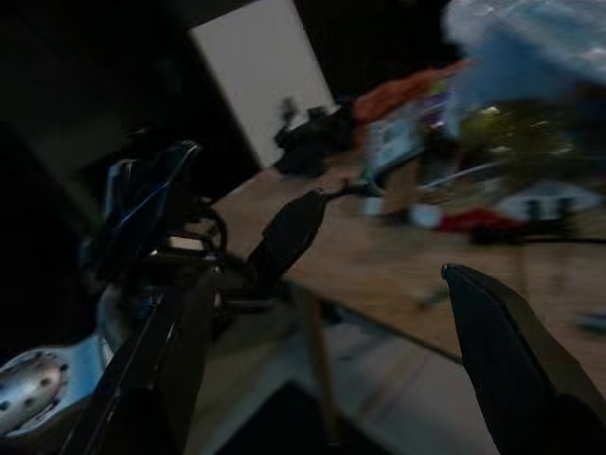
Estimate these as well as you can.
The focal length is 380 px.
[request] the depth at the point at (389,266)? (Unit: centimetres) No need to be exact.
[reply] 35 centimetres
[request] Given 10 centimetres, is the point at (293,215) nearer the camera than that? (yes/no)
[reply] No
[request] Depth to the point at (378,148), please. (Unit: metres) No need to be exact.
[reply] 0.48 metres
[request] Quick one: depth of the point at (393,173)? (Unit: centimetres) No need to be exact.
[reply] 44 centimetres
